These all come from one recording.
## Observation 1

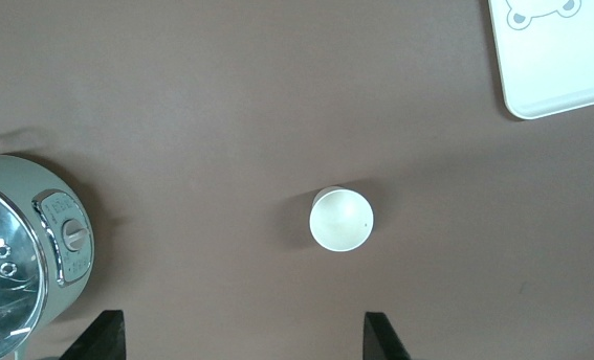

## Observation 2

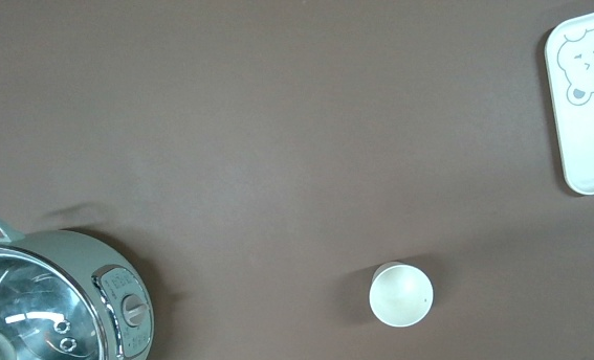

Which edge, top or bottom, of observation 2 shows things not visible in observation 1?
Top
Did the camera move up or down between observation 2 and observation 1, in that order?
Down
